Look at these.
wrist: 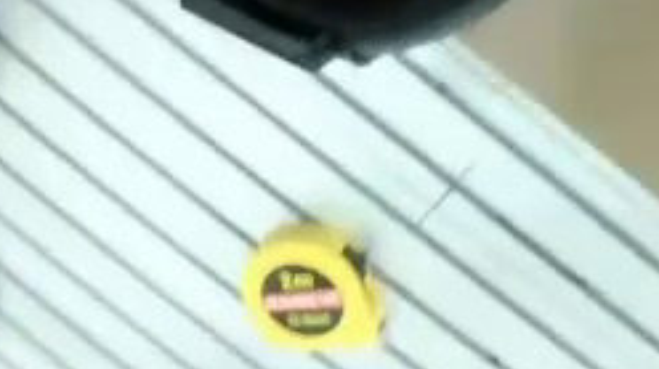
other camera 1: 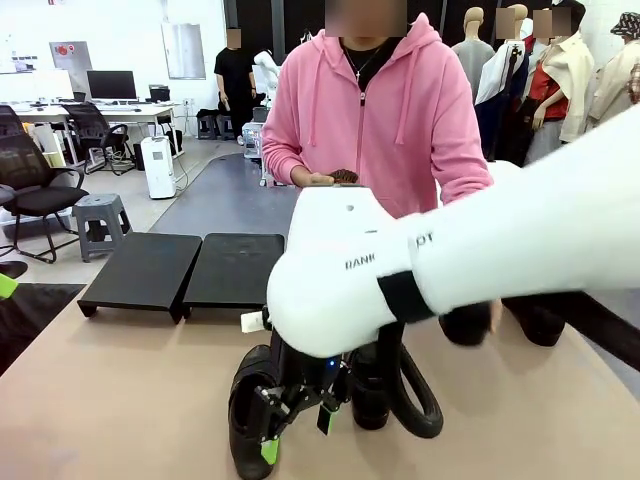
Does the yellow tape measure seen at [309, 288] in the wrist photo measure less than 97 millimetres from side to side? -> yes
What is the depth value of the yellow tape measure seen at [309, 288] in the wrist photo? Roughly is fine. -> approx. 424 millimetres
